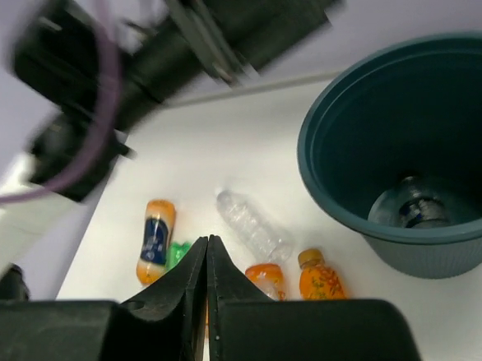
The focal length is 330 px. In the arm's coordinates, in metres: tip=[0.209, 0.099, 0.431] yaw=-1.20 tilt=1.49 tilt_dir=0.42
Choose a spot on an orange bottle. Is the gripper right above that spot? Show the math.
Orange bottle: pixel (266, 275)
Going straight down, the gripper lands at: (371, 360)
Error right in the picture ≈ -0.114 m
Error up in the picture ≈ 0.125 m
Picture right, in the arm's axes = (cos(yaw), sin(yaw)) = (cos(-1.20), sin(-1.20)) = (0.362, -0.932)
Picture up, in the arm's axes = (-sin(yaw), cos(yaw)) = (0.932, 0.362)
Move = error right × picture right + error up × picture up = -0.114 × (0.362, -0.932) + 0.125 × (0.932, 0.362) = (0.075, 0.151) m
Target = tip + move = (0.209, 0.099) + (0.075, 0.151) = (0.284, 0.250) m
Distance to move = √(0.075² + 0.151²) = 0.169 m
Lined up (within 0.02 m)? 0.169 ≥ 0.02, so no
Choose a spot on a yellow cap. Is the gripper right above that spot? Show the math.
Yellow cap: pixel (311, 256)
Going straight down, the gripper lands at: (371, 360)
Error right in the picture ≈ -0.045 m
Error up in the picture ≈ 0.146 m
Picture right, in the arm's axes = (cos(yaw), sin(yaw)) = (cos(-1.20), sin(-1.20)) = (0.362, -0.932)
Picture up, in the arm's axes = (-sin(yaw), cos(yaw)) = (0.932, 0.362)
Move = error right × picture right + error up × picture up = -0.045 × (0.362, -0.932) + 0.146 × (0.932, 0.362) = (0.120, 0.095) m
Target = tip + move = (0.209, 0.099) + (0.120, 0.095) = (0.329, 0.194) m
Distance to move = √(0.120² + 0.095²) = 0.153 m
Lined up (within 0.02 m)? 0.153 ≥ 0.02, so no
